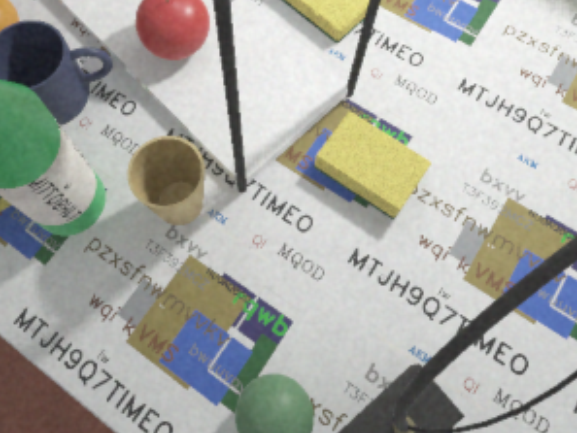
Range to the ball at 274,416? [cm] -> Somewhere near 49.8 cm.
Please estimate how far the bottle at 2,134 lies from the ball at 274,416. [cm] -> My estimate is 30.1 cm.
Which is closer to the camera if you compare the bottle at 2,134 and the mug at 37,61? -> The bottle is closer.
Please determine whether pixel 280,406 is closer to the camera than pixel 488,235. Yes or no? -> Yes
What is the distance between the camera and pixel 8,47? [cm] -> Depth: 58.7 cm.
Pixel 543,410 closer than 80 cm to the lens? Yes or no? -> Yes
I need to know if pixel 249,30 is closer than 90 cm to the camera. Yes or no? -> Yes
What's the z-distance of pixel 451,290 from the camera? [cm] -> It's 59.9 cm away.
